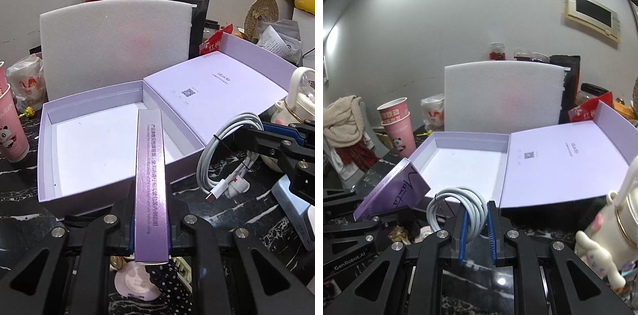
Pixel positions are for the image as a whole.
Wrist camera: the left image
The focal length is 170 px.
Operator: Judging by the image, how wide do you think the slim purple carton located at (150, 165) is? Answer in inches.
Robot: 0.6 in
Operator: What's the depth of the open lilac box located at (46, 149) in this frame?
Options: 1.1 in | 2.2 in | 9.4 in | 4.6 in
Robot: 9.4 in
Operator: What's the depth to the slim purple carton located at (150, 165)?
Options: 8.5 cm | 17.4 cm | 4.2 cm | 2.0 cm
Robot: 8.5 cm
